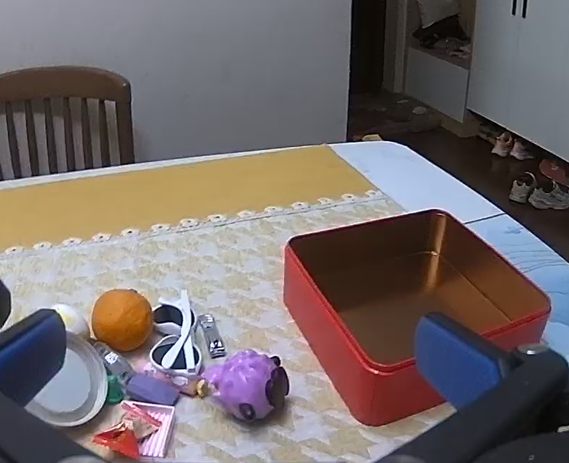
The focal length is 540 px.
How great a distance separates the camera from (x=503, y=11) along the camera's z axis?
7.645 feet

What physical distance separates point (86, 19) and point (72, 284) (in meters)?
0.95

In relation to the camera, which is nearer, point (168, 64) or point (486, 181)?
point (168, 64)

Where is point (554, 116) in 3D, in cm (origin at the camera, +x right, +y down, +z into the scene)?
(124.6, -50.3, 220.9)

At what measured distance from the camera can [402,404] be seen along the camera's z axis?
37.7 cm

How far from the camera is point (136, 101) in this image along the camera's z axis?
136.5 centimetres

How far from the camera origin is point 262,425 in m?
0.38

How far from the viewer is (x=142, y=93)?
1.36 m

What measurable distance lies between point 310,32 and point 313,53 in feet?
0.20

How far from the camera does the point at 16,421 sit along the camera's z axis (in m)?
0.06

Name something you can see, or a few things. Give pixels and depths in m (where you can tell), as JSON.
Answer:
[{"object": "purple toy", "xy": [248, 384], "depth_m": 0.367}, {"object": "red packet", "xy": [139, 427], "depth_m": 0.364}, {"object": "empty red tin box", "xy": [407, 308], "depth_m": 0.503}, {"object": "wooden chair", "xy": [53, 120], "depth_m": 1.261}, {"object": "nail clipper", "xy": [213, 337], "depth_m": 0.456}, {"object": "round tin lid", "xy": [71, 384]}]

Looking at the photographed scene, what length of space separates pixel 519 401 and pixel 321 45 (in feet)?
4.99

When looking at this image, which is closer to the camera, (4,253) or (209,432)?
(209,432)

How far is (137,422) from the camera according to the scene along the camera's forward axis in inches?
14.48

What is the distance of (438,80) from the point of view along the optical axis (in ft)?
9.73

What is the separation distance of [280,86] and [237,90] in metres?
0.13

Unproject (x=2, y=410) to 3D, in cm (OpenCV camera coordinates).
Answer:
(-3.9, 2.6, 6.5)

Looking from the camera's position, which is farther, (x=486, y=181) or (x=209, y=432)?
(x=486, y=181)
